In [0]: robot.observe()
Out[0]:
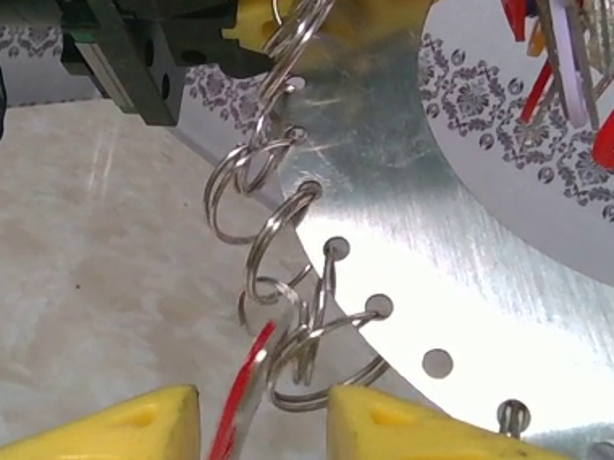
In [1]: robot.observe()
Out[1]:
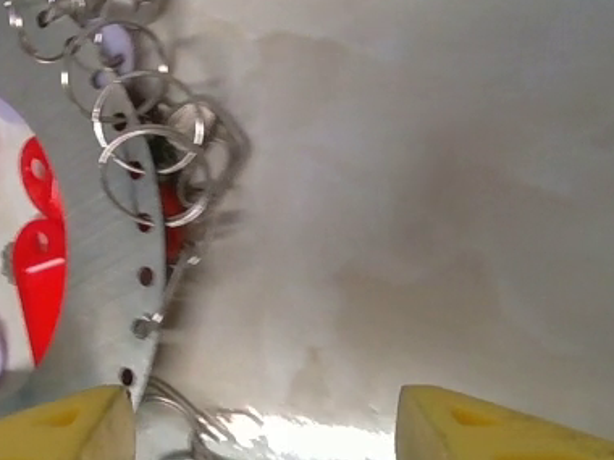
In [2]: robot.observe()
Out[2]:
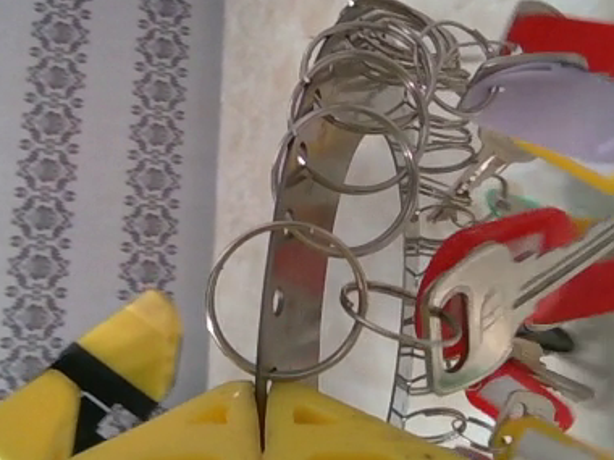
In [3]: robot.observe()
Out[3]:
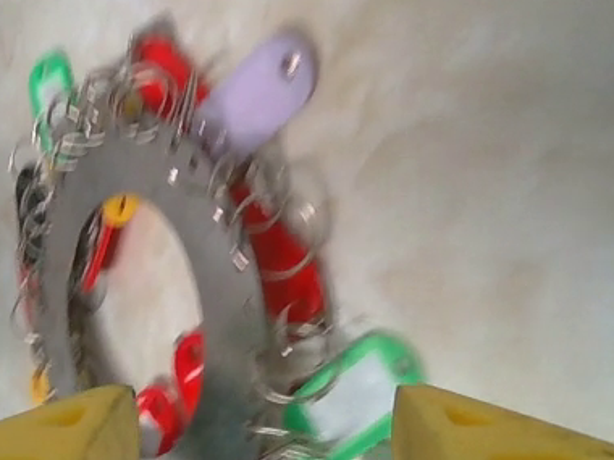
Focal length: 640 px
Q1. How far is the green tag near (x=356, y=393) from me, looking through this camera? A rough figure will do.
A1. Around 0.17 m.

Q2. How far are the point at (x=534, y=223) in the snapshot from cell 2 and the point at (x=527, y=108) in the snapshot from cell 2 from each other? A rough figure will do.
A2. Around 0.04 m.

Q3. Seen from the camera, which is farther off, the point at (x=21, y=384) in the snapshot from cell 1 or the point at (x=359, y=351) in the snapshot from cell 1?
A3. The point at (x=21, y=384) in the snapshot from cell 1.

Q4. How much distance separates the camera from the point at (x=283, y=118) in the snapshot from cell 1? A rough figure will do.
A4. Around 0.13 m.

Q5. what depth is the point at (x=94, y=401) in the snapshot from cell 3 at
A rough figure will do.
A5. Around 0.08 m.

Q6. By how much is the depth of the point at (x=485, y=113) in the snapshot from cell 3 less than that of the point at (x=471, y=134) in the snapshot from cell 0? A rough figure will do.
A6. 0.46 m.

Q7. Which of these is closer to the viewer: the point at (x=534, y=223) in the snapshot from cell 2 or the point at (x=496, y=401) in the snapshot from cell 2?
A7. The point at (x=534, y=223) in the snapshot from cell 2.

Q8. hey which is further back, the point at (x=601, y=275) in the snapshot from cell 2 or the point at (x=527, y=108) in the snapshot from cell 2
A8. The point at (x=601, y=275) in the snapshot from cell 2.

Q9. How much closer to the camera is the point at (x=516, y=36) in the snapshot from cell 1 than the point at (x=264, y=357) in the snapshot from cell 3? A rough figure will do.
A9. 0.06 m.

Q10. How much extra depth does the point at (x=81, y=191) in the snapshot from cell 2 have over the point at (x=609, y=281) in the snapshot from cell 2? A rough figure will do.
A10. Around 0.57 m.

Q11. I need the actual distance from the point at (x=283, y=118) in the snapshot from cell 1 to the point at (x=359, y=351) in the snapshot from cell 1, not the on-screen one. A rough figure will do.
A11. Around 0.05 m.

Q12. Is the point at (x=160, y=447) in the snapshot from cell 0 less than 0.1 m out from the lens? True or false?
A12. True.

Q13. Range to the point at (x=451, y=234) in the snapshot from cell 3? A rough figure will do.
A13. Around 0.15 m.

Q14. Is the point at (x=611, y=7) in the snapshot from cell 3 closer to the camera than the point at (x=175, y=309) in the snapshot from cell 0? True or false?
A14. True.

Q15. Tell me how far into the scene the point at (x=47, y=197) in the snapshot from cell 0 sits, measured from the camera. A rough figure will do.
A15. Around 0.58 m.

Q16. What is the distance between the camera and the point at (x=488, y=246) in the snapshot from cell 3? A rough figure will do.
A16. Around 0.14 m.

